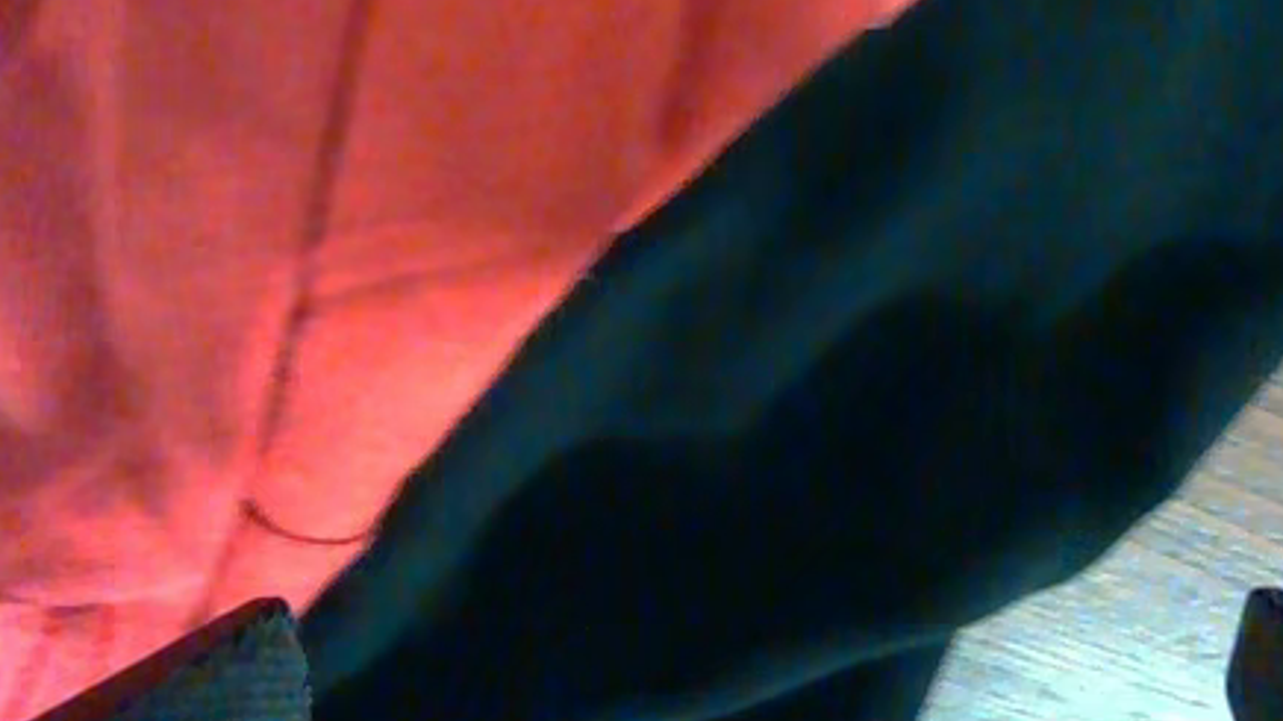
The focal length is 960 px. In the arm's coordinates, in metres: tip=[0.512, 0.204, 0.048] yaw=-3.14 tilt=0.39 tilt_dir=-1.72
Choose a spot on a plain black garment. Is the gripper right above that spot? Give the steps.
Plain black garment: pixel (907, 360)
Where the gripper would land: (753, 545)
Gap right in the picture: about 0.022 m
Gap up in the picture: about 0.024 m
Picture right, in the arm's axes = (cos(yaw), sin(yaw)) = (cos(-3.14), sin(-3.14)) = (-1.000, -0.002)
Picture up, in the arm's axes = (-sin(yaw), cos(yaw)) = (0.002, -1.000)
Move = gap right * picture right + gap up * picture up = 0.022 * (-1.000, -0.002) + 0.024 * (0.002, -1.000) = (-0.022, -0.024) m
New position = tip + move = (0.512, 0.204) + (-0.022, -0.024) = (0.490, 0.180) m
Distance to move = sqrt((-0.022)^2 + (-0.024)^2) = 0.033 m
Lined up (within 0.02 m)? 0.033 >= 0.02, so no
